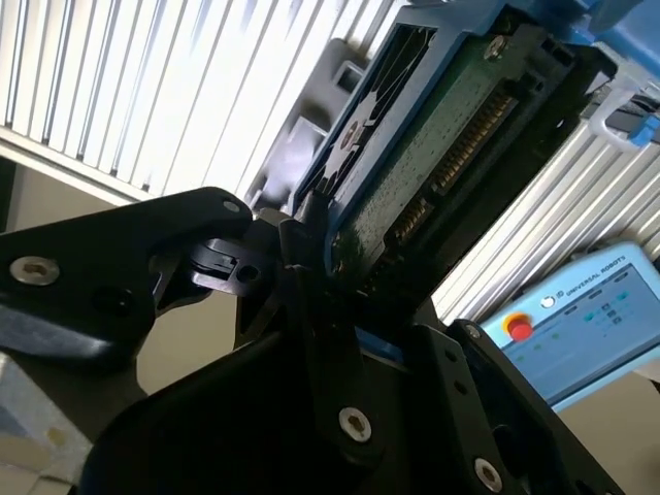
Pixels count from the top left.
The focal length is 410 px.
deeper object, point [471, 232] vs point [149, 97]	point [149, 97]
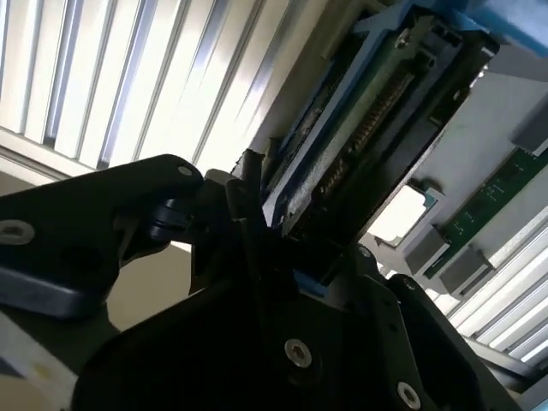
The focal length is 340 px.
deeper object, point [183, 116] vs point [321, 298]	point [183, 116]
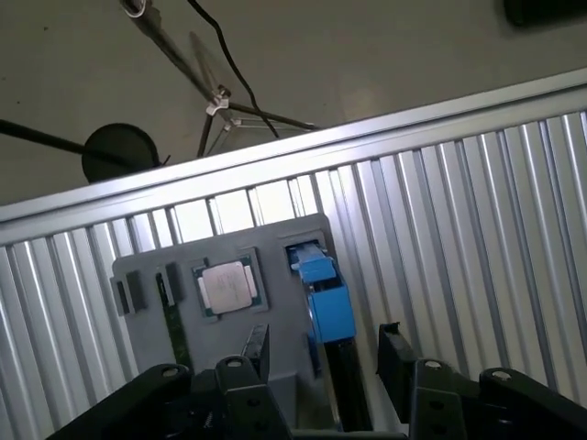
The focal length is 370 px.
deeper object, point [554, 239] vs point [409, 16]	point [409, 16]
